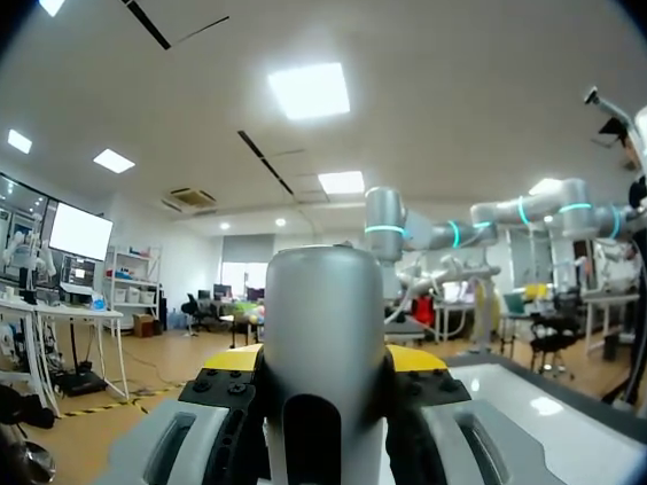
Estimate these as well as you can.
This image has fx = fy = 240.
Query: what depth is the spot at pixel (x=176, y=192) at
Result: Around 145in
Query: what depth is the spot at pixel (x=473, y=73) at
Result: Around 54in
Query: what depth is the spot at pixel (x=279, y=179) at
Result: Around 136in
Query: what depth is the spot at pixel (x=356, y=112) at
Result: Around 83in
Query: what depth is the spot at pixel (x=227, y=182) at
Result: Around 138in
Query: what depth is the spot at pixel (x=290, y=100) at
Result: Around 72in
